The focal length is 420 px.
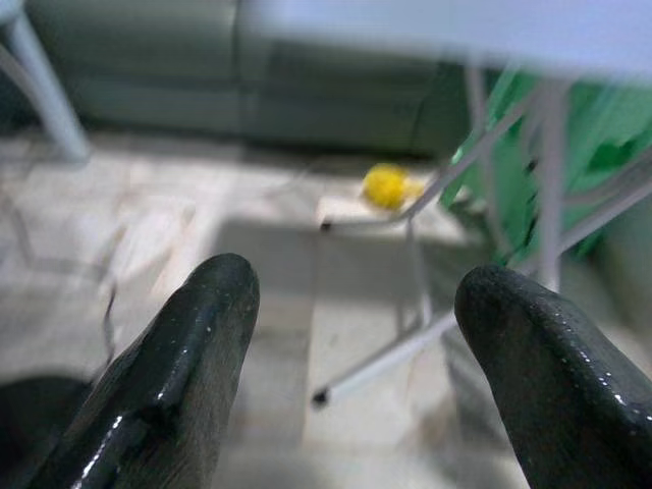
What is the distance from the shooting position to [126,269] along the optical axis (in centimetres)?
95.9

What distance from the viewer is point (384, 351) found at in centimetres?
87.5

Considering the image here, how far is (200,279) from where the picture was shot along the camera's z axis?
0.084 m

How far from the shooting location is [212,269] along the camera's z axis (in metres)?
0.089

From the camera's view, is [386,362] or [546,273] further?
[386,362]

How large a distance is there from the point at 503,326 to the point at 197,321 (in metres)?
0.059

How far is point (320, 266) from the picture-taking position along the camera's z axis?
3.338ft

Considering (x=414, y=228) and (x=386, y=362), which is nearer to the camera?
(x=386, y=362)

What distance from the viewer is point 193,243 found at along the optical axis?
1031 mm

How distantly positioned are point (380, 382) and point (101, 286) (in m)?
0.638

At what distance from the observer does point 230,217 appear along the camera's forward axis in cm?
111.2

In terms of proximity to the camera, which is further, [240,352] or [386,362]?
[386,362]

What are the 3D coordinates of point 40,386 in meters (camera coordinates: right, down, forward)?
(-0.525, 0.258, 0.758)

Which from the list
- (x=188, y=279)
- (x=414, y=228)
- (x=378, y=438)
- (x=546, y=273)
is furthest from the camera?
(x=414, y=228)

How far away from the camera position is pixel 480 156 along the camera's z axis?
2.841 ft

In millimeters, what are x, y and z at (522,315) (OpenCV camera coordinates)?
(36, 13, 77)

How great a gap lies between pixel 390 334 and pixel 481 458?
285 millimetres

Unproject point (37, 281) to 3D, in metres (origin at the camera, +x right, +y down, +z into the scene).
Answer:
(-0.640, 0.080, 0.913)

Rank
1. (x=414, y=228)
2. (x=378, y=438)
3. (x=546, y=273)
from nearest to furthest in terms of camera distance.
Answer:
(x=546, y=273) → (x=378, y=438) → (x=414, y=228)

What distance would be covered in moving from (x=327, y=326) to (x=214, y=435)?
2.766 ft

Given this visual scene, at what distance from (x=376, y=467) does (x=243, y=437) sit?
0.241 metres

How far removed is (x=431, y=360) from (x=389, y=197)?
0.484 meters

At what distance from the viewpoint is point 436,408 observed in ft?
2.662
